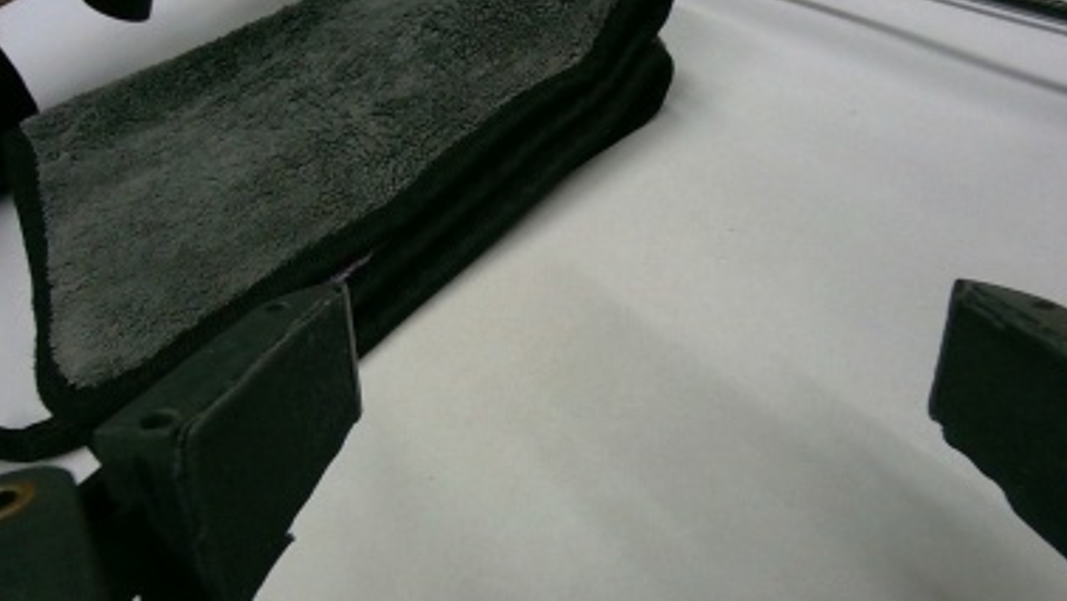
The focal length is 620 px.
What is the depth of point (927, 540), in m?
0.110
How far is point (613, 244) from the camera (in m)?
0.166
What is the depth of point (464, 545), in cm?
12.9
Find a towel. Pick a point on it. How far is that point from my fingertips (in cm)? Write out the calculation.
Where the fingertips would meet: at (634, 297), depth ≈ 11.2 cm
Towel: at (340, 145), depth ≈ 18.5 cm
Forward = object depth − fingertip depth = 18.5 − 11.2 = 7.3 cm
Right of the fingertips ≈ -8.3 cm
Down from the fingertips ≈ -4.2 cm
Straight-line distance = √(forward² + right² + down²) = √(7.3² + (-8.3)² + (-4.2)²) = 11.8 cm
